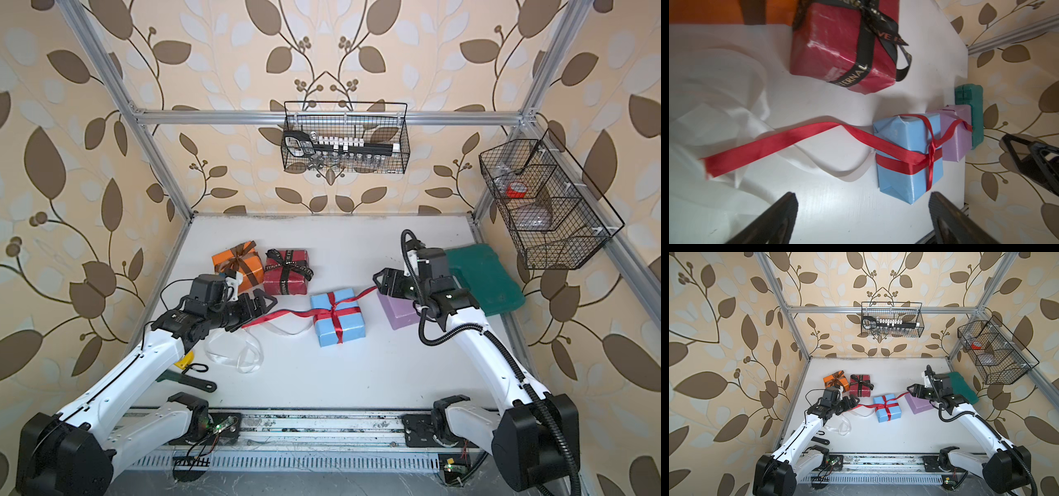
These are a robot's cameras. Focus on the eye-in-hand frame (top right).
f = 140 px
Is the fingertip distance to the white ribbon near (755, 122) shorter than 250 mm? Answer: Yes
